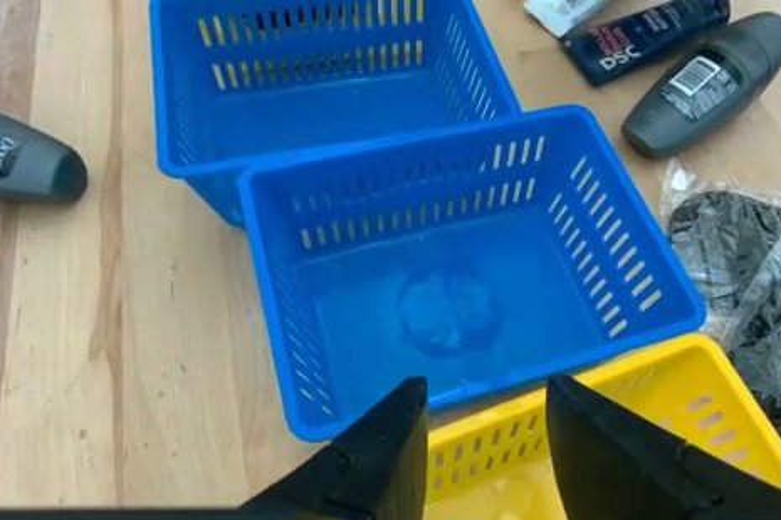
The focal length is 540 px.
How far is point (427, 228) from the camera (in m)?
0.27
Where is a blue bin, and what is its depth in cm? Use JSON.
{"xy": [289, 76], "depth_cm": 30.1}
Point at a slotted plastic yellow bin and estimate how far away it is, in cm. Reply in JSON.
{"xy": [674, 383], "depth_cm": 20.3}
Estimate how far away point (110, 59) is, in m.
0.32
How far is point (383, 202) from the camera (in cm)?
24.4
